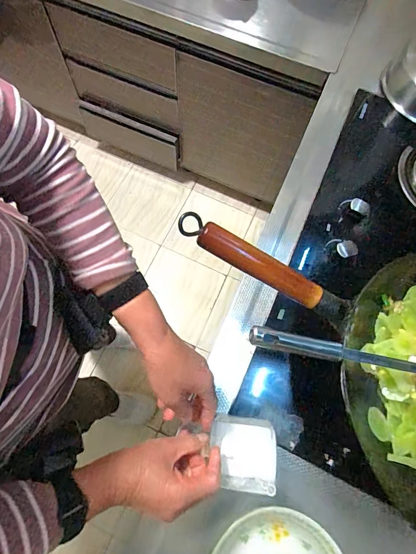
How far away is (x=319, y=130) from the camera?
1.30 metres

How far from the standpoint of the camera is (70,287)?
366 mm

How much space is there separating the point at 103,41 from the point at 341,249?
0.93 metres

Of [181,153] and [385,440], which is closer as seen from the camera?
[385,440]

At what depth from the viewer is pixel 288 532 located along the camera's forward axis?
49.2 centimetres

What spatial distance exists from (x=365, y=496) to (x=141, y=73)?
113.2cm

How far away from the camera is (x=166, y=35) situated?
0.83m

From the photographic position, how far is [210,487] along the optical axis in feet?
1.42

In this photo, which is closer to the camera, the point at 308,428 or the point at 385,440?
the point at 385,440

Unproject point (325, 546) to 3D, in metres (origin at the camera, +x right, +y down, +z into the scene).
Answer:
(0.139, 0.313, 0.467)

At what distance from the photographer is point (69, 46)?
1.01 metres

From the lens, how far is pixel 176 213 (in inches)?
58.71

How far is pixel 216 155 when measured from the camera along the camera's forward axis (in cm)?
126.6

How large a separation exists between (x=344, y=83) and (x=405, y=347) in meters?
0.94

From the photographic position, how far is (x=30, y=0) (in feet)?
2.96

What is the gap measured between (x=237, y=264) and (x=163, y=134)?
99.8 centimetres

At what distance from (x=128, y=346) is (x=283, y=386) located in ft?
2.69

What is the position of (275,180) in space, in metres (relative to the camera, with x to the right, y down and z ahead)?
(0.256, -0.380, 1.280)

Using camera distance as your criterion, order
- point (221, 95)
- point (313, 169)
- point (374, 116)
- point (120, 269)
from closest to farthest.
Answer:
point (120, 269)
point (374, 116)
point (221, 95)
point (313, 169)

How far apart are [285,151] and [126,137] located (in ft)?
2.06

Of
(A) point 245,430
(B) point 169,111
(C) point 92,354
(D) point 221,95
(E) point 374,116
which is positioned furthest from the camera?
(C) point 92,354

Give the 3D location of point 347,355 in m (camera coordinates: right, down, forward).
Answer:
(0.155, 0.083, 0.407)

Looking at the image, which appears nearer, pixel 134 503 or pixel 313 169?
pixel 134 503
